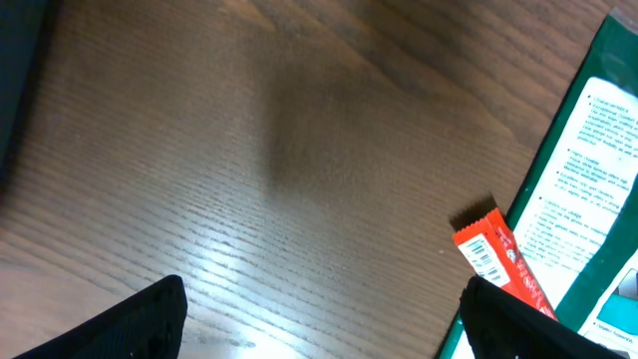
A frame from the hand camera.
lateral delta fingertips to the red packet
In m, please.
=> Right by 0.097 metres.
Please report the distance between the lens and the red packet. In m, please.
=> Approx. 0.190 metres.
